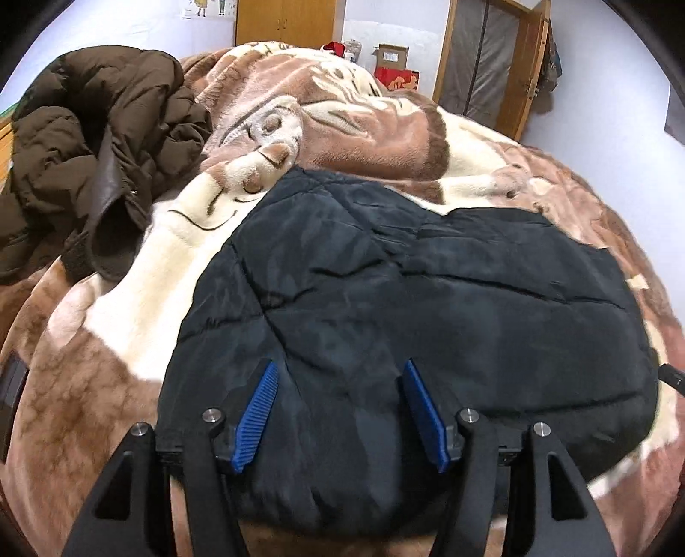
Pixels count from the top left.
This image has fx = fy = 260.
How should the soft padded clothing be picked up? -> Pinch a good fold of the fabric near an edge and lift slowly so it doesn't slip or snag.
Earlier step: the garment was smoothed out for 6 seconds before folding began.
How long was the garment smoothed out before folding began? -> It was smoothed out for 6 seconds.
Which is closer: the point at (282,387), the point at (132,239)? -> the point at (282,387)
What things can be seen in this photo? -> There is a black padded garment, a dark brown puffy jacket, a patterned plush blanket, some boxes, a wooden cabinet and an open door.
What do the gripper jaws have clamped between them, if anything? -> Nothing that can be seen
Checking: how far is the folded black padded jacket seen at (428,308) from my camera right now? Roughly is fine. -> 0.13 m
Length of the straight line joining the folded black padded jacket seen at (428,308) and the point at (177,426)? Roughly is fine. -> 0.14 m
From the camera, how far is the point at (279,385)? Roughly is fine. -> 0.11 m
